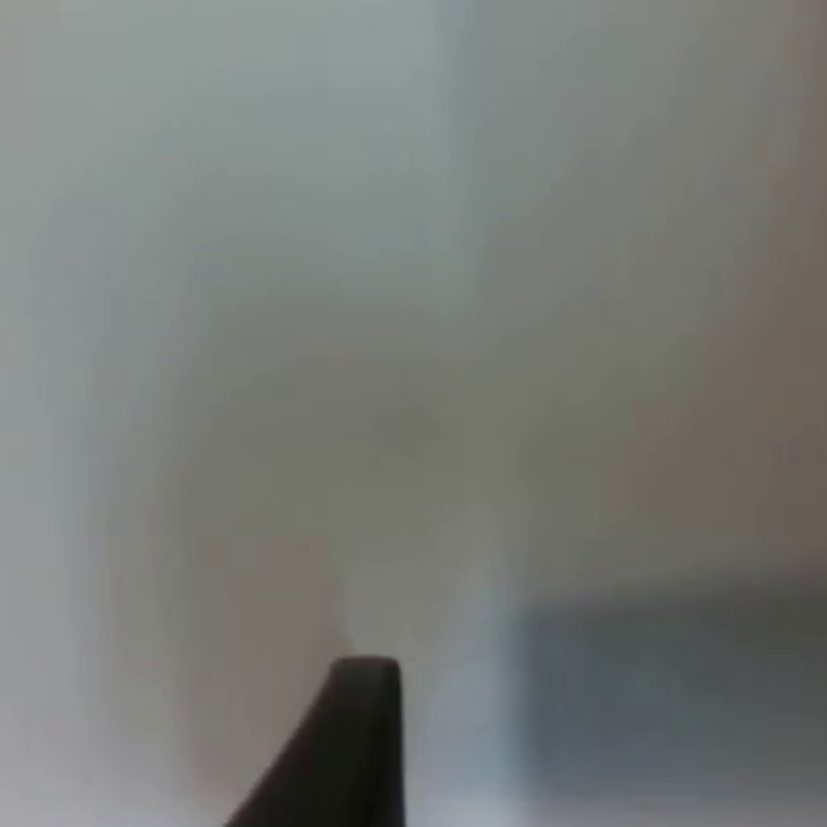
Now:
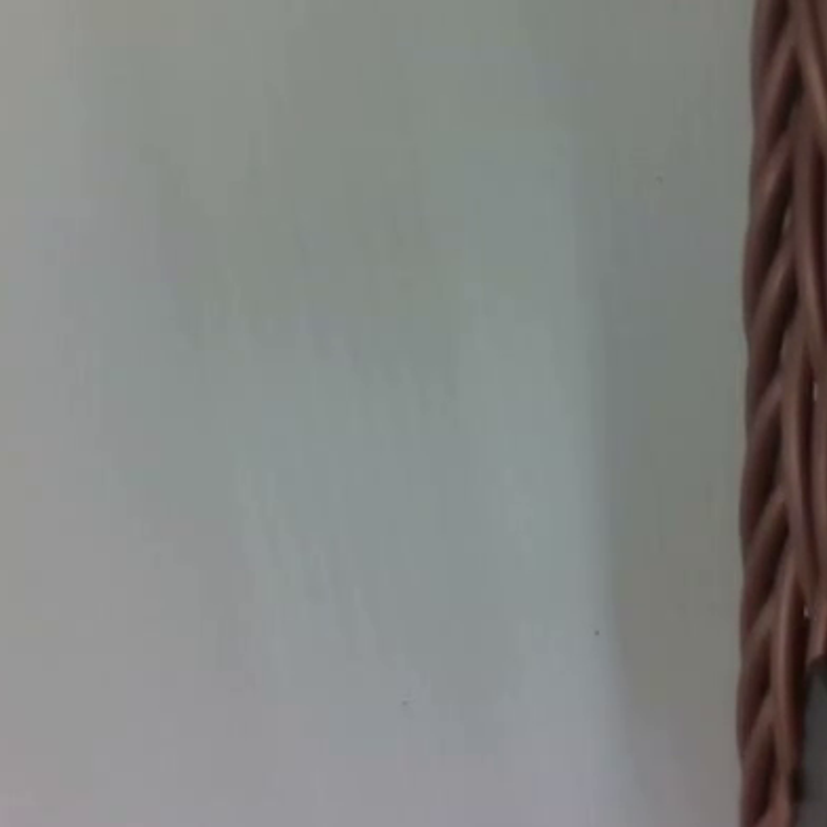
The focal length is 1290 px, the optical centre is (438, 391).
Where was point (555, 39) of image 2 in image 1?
out of view
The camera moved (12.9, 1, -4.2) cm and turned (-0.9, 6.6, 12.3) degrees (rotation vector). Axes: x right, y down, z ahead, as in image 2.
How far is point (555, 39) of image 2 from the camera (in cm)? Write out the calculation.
Same point in image 1: out of view, so can't triangulate
Estimated depth ≈ 22.0 cm
